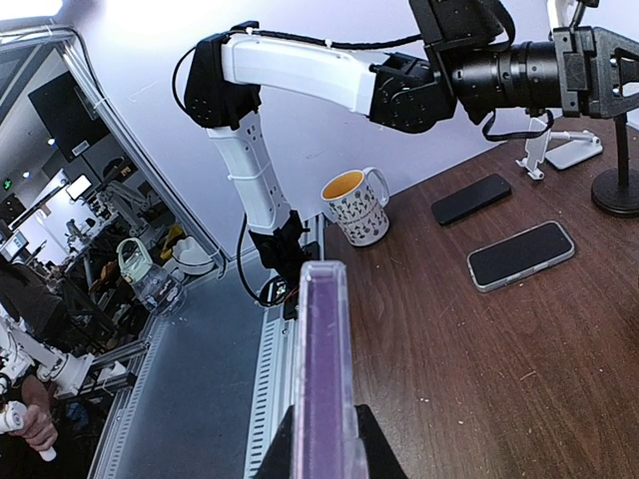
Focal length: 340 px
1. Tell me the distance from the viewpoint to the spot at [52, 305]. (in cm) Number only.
205.9
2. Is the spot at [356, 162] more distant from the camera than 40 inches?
no
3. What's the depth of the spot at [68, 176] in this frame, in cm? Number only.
338.0
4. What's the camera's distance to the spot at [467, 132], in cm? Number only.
67.6
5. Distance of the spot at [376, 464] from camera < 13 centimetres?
yes
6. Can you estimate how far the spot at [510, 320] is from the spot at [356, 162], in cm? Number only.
49.2
